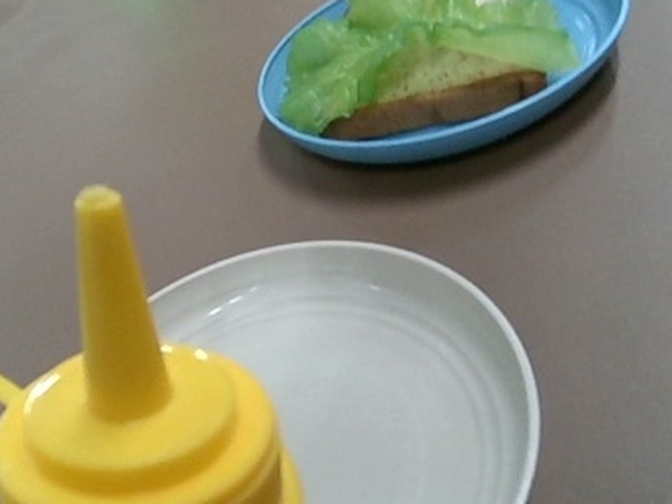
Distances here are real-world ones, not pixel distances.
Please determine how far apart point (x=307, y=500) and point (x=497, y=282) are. The distance is about 12.3 centimetres.
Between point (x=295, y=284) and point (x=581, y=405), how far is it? Close to 12.7 centimetres.
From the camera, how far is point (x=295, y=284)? The depth is 34.6 centimetres.
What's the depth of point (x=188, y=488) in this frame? Depth: 9.1 centimetres.
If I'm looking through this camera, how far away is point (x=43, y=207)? 49.5 centimetres from the camera.
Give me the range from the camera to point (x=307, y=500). 27.5 centimetres or so.
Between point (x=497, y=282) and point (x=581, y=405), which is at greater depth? Point (x=497, y=282) sits farther back.
